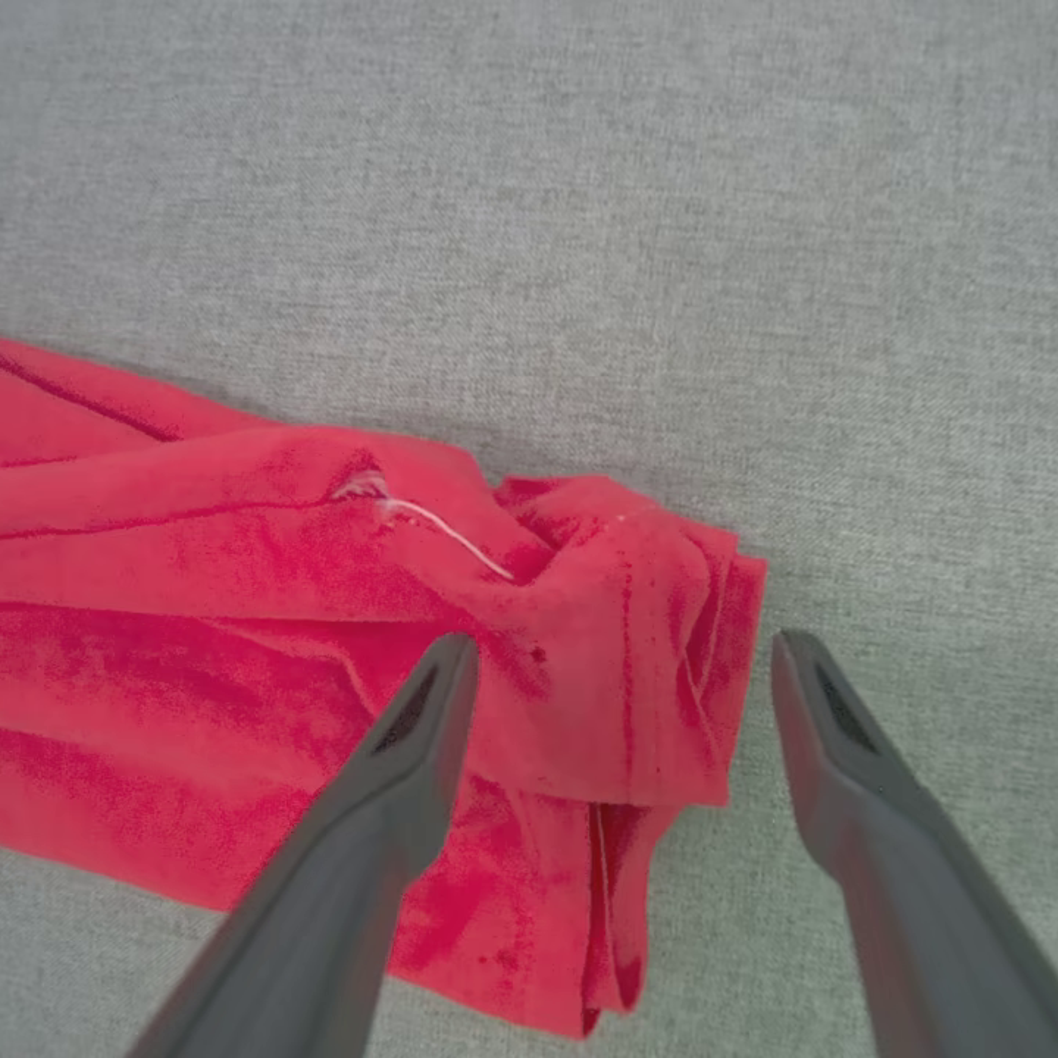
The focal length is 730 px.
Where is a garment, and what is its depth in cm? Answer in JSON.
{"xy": [110, 587], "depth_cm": 14.5}
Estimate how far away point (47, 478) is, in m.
0.145
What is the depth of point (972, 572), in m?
0.140
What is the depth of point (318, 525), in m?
0.133
